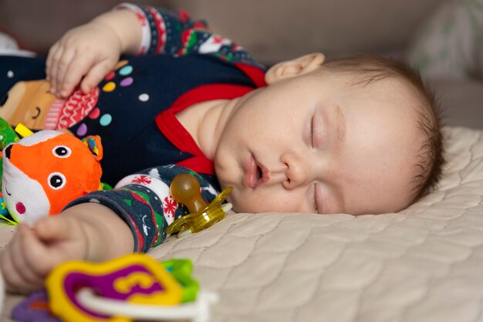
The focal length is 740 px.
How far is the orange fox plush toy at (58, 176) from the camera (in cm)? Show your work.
Endpoints: (1, 176), (101, 176)
Real size ≈ 5.9 cm
Size in pixels = 101 − 1 = 100 px
Depth = focal length × real size / size in pixels = 740 × 5.9 / 100 = 43.7 cm
